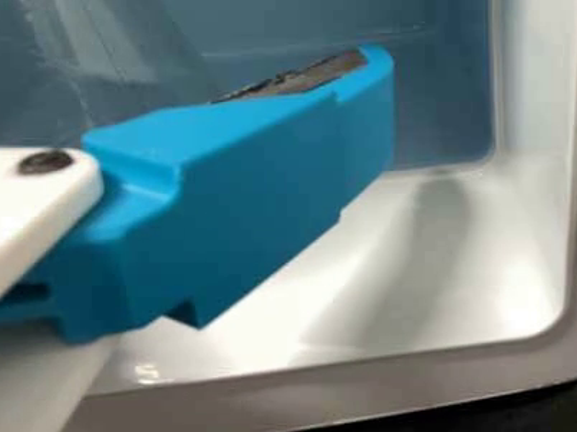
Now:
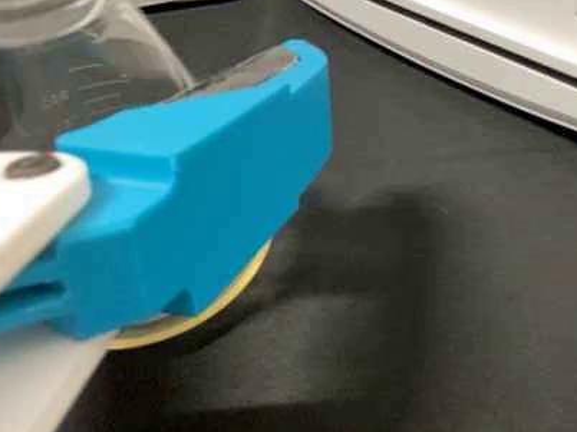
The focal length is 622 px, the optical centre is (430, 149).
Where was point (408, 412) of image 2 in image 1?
out of view
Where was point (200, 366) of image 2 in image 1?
out of view
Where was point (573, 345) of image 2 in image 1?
out of view
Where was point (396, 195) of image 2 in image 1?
out of view
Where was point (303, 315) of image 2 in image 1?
out of view
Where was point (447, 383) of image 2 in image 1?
out of view
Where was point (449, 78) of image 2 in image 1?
out of view
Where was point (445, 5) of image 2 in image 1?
out of view
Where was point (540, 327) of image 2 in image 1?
out of view
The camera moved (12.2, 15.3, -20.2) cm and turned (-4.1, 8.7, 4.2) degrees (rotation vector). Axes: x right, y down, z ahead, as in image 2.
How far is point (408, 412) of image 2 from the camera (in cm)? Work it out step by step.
In image 1: out of view, so can't triangulate
Depth by eye ≈ 15.9 cm
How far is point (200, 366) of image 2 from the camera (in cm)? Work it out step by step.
In image 1: out of view, so can't triangulate
Depth by eye ≈ 17.5 cm
